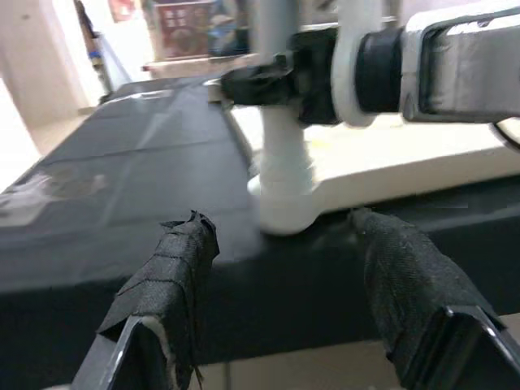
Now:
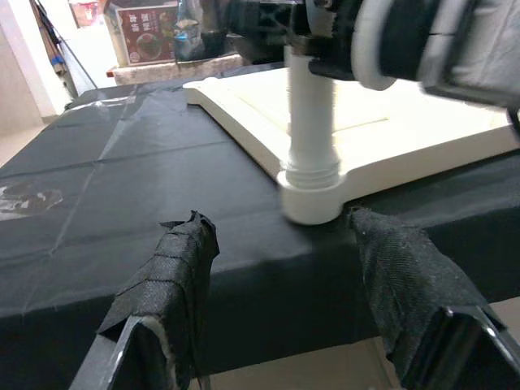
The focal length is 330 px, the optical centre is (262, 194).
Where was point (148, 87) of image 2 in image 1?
[182, 81]
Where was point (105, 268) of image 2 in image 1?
[146, 249]
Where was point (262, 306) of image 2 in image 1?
[293, 293]
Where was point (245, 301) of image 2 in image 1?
[277, 286]
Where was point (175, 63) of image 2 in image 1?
[208, 59]
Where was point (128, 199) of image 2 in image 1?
[166, 187]
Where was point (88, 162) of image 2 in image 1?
[127, 151]
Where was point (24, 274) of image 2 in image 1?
[74, 250]
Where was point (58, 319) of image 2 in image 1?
[105, 292]
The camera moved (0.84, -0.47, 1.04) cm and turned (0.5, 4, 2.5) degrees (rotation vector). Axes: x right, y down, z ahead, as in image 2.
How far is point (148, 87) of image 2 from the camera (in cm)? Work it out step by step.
Same point in image 1: (182, 81)
Lens distortion: small
Without the rotation = (182, 81) rotated by (-0.5, -4, -2.5) degrees = (153, 86)
Parallax in x = 153 - 148 = 5 px, too small to triangulate
Depth by eye ≈ 86.5 cm
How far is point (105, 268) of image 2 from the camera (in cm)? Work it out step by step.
Same point in image 1: (146, 249)
Lens distortion: small
Without the rotation = (146, 249) rotated by (-0.5, -4, -2.5) degrees = (122, 259)
Parallax in x = 122 - 105 = 17 px
Pixels from centre = 122 - 262 = -140 px
Depth = (focal length · move right - pixels from centre · move ahead) / parallax = (330 · 0.84 - (-140) · 1.04) / 17 = (277.2 - (-145.6)) / 17 = 422.8 / 17 = 24.9 cm
